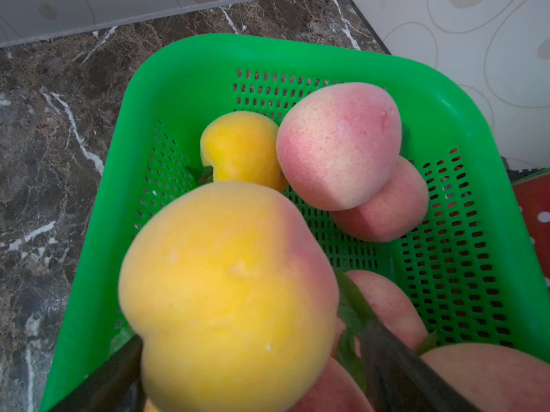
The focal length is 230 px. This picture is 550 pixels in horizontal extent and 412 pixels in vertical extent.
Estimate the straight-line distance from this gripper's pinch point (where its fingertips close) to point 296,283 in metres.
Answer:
0.039

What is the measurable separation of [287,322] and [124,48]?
0.353 meters

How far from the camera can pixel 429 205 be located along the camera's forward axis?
0.211 meters

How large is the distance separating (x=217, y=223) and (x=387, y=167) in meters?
0.113

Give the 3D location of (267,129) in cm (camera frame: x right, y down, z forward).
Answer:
(-0.6, -5.5, 17.7)

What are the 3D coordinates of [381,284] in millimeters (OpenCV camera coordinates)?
(73, 51, 166)

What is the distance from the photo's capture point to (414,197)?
18.1 cm

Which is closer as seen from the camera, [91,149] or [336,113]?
[336,113]

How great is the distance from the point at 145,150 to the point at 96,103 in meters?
0.175

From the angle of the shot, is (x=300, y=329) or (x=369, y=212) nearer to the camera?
(x=300, y=329)

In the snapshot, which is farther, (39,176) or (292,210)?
(39,176)

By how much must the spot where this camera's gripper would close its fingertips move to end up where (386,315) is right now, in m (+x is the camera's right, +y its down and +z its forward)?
(0.075, 0.014, 0.055)

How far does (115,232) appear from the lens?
0.119 metres

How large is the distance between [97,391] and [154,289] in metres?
0.027

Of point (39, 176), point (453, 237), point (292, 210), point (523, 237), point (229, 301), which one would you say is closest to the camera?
point (229, 301)

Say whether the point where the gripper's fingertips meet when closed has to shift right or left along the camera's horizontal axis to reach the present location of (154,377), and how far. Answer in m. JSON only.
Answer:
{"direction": "left", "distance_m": 0.030}

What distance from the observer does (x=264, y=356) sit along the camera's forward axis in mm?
62

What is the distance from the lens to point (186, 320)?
0.063m

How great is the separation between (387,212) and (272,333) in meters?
0.147

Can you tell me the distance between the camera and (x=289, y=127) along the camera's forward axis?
5.83 inches

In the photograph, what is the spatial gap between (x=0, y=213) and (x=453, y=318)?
0.390 m

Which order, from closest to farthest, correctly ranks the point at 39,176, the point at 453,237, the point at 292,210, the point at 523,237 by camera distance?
1. the point at 292,210
2. the point at 523,237
3. the point at 453,237
4. the point at 39,176

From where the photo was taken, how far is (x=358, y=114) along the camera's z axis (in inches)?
5.21

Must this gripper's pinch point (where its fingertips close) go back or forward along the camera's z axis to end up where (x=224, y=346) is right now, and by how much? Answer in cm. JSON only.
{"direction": "back", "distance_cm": 3.5}

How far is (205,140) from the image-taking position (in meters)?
0.181

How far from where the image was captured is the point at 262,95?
0.667ft

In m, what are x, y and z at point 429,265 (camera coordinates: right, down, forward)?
(0.131, 0.047, 0.204)
